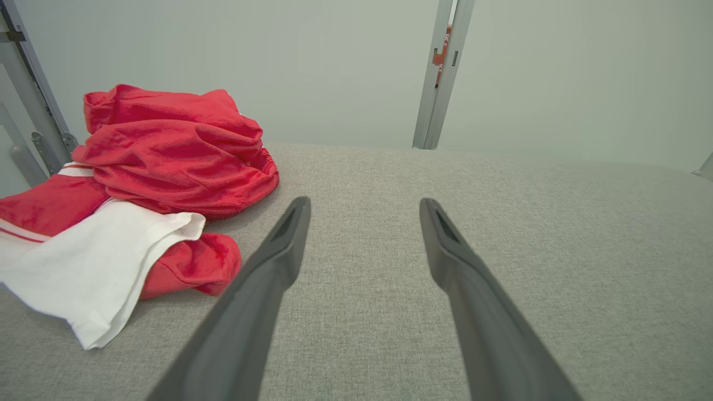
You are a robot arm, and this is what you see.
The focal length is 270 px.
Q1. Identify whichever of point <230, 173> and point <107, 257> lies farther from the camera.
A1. point <230, 173>

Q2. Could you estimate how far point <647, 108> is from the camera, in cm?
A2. 74.6 centimetres

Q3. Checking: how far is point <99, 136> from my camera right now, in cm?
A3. 21.6 centimetres

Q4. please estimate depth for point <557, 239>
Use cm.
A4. 28.3 centimetres

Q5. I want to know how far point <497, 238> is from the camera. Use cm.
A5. 27.8 centimetres

